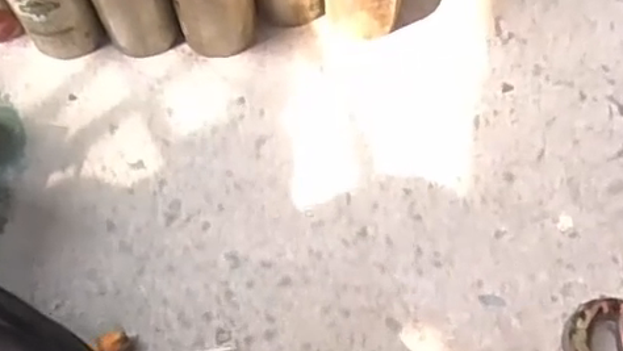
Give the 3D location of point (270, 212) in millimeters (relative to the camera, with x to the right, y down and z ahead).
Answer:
(-44, 39, 819)

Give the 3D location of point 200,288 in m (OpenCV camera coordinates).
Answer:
(-0.113, 0.115, 0.786)

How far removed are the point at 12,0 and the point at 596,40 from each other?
2.177ft

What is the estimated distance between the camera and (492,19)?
0.905 meters

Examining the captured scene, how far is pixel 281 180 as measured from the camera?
2.732 ft

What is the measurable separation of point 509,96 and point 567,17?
136 millimetres

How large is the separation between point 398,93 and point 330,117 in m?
0.086

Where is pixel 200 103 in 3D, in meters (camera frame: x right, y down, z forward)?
(-0.127, -0.083, 0.872)

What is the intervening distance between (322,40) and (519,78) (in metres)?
0.235

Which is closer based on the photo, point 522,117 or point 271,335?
point 271,335

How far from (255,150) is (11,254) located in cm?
27.6

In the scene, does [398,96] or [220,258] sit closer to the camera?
[220,258]

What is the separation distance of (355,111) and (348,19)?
4.25 inches

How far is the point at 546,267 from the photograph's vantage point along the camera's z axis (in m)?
0.785

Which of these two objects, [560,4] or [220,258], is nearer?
[220,258]

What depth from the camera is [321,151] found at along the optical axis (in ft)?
2.773

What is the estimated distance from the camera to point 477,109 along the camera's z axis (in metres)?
0.862

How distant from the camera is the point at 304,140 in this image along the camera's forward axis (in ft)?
2.794

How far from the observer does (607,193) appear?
0.817m

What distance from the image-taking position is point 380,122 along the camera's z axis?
0.867m

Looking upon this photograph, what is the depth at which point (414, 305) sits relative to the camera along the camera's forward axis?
0.773 meters
